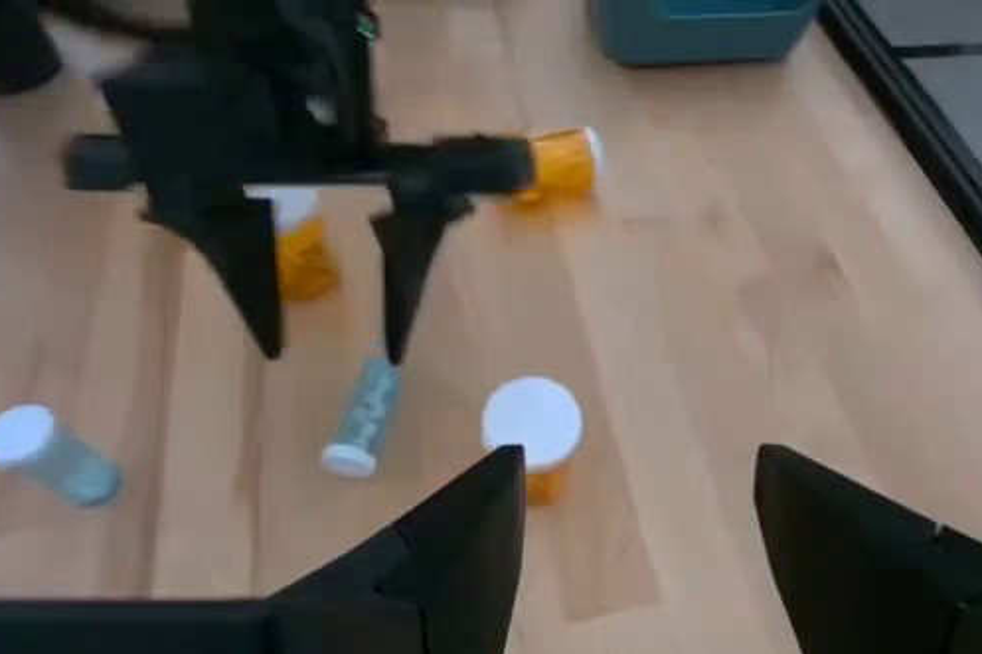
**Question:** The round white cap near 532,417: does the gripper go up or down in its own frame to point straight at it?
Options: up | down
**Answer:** down

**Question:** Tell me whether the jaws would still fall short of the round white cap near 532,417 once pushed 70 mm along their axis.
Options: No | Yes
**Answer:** Yes

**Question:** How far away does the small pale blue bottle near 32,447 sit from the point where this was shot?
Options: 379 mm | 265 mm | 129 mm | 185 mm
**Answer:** 265 mm

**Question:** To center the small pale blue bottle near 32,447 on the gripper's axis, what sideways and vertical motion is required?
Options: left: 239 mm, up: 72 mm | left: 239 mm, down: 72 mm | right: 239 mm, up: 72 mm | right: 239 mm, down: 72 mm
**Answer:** left: 239 mm, down: 72 mm

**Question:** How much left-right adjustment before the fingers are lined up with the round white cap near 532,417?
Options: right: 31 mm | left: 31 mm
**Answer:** left: 31 mm

